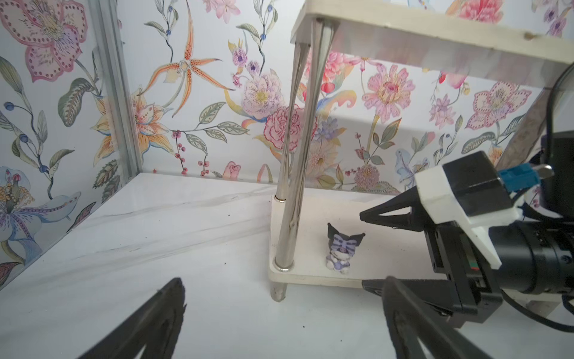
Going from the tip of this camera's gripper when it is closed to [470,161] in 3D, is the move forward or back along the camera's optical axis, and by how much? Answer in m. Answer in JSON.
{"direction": "forward", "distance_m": 0.048}

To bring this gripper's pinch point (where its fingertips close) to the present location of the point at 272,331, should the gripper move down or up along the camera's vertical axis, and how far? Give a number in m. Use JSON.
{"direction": "down", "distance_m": 0.145}

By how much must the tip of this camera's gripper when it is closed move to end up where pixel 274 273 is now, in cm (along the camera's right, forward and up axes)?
(-1.2, 17.7, -7.4)

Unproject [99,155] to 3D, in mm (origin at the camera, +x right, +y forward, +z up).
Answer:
(-443, 483, 41)

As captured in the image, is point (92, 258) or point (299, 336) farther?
point (92, 258)

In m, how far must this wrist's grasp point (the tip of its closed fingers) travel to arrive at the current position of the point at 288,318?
0.238

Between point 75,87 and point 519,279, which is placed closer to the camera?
point 519,279

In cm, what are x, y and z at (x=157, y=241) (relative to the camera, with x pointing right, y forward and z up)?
(-23.1, 36.8, -11.5)

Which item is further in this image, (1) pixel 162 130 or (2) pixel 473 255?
(1) pixel 162 130

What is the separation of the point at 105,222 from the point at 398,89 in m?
0.777

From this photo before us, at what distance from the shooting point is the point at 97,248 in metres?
0.337

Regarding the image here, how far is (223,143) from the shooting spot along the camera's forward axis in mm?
603

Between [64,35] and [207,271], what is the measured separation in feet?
1.592

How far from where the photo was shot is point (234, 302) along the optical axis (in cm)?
29.4

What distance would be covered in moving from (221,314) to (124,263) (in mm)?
180

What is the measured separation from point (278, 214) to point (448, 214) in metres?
0.270

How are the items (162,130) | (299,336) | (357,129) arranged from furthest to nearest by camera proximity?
1. (357,129)
2. (162,130)
3. (299,336)

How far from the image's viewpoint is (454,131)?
0.657 metres

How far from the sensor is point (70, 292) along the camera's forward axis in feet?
0.898

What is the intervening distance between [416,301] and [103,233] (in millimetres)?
480

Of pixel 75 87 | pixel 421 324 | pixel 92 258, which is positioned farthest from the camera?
pixel 75 87

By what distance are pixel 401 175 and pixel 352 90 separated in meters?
0.340

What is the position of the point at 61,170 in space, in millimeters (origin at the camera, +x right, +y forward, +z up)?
(-437, 395, 6)

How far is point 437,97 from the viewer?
607 mm

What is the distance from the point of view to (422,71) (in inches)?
22.58

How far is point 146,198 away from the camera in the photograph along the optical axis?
1.526ft

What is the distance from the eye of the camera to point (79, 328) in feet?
0.793
